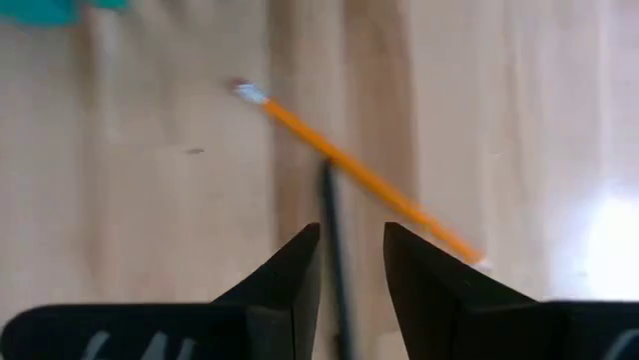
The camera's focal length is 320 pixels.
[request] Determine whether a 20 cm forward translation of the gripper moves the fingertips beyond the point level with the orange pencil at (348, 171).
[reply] Yes
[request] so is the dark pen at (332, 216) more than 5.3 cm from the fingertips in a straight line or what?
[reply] Yes
